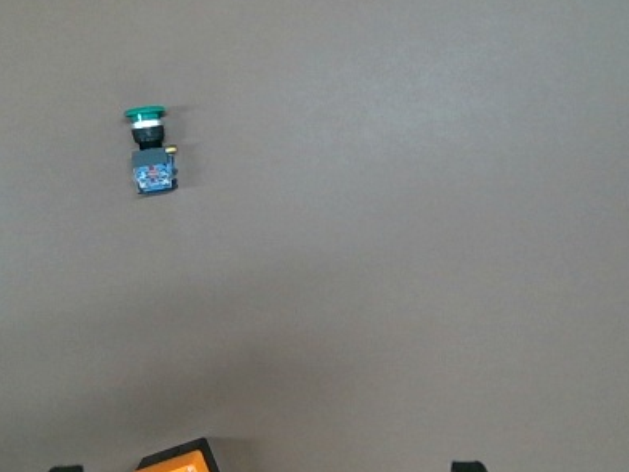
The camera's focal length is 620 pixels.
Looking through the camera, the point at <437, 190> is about 23.6 inches away.
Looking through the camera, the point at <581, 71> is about 23.1 inches away.
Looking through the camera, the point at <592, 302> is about 24.0 inches away.
